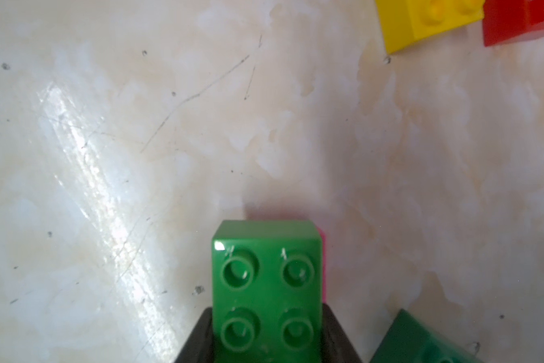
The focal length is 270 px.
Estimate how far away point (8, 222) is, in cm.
10.0
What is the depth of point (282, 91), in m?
0.115
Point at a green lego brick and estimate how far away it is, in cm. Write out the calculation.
Position in the image: (267, 256)
Edge pixels: (212, 320), (321, 320)
Size in pixels = 321 - 212 = 109 px
Actual size ≈ 3.2 cm
Depth = focal length · actual size / size in pixels = 270 · 3.2 / 109 = 7.9 cm
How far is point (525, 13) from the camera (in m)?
0.111
